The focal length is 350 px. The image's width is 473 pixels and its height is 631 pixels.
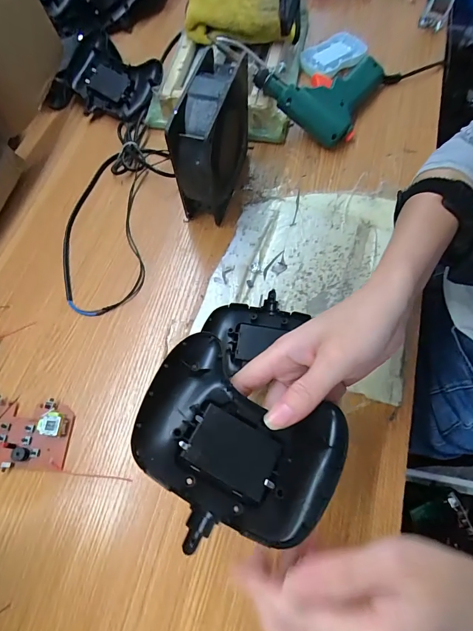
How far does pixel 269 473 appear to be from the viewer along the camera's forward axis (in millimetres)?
205

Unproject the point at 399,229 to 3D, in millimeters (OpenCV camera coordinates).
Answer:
(137, -72, 295)

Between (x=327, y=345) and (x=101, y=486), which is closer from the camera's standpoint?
(x=327, y=345)

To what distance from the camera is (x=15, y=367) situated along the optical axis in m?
0.338

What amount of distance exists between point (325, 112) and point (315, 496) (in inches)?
16.56

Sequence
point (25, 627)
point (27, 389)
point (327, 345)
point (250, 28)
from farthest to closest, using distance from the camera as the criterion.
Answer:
point (250, 28)
point (27, 389)
point (25, 627)
point (327, 345)

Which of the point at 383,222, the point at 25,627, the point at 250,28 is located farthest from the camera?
the point at 250,28

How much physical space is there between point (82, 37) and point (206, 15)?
178 mm

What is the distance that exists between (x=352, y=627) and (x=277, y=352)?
0.460 feet

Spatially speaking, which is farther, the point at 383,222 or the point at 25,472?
the point at 383,222

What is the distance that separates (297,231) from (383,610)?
32.2 centimetres

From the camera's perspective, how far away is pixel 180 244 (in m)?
0.391

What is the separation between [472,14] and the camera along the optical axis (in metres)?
1.106

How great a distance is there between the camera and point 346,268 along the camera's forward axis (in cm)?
37.0

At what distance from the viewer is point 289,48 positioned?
0.472m

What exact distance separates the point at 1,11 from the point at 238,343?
43.7cm

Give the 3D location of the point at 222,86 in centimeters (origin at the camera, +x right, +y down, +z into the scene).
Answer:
(-1.3, -20.3, 31.1)

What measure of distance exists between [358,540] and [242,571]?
136 millimetres

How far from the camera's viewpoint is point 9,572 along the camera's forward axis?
0.904 ft

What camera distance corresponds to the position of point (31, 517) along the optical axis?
290 millimetres

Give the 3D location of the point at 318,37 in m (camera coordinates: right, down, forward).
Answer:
(0.126, -0.425, 0.538)

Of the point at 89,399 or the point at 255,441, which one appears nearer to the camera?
the point at 255,441

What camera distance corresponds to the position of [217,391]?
224 millimetres
